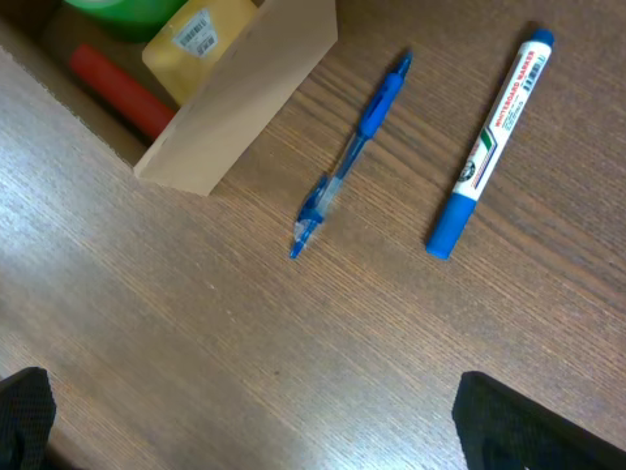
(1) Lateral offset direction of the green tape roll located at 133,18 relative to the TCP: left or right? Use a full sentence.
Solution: The lateral correction needed for the green tape roll located at 133,18 is to the left.
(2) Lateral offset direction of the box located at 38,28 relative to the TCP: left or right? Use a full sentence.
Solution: The lateral correction needed for the box located at 38,28 is to the left.
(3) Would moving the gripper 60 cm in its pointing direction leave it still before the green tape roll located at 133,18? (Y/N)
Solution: N.
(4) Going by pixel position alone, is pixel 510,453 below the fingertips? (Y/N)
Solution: Y.
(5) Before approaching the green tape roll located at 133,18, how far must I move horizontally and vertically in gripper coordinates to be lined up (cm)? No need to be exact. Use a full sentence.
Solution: The gripper should go 8 cm to the left and 8 cm up.
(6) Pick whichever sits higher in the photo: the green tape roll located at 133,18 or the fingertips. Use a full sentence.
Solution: The green tape roll located at 133,18 is higher in the photo.
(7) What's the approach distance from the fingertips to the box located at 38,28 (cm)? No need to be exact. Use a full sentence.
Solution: In the gripper's forward direction, the gap from the tips to the box located at 38,28 measures 28 cm.
